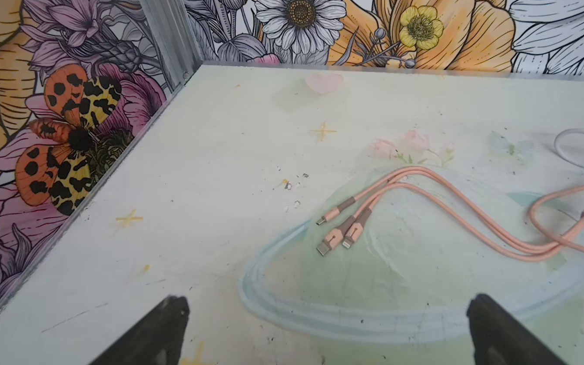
Could you estimate how far the peach lead at (367, 205) is from the camera in millimeters? Digits only.
=> 252
Depth reading at the point at (418, 316) in millimeters? Digits only.
=> 197
Give me the range from the camera to the point at (250, 281). [millimeters] Digits only.
=> 229
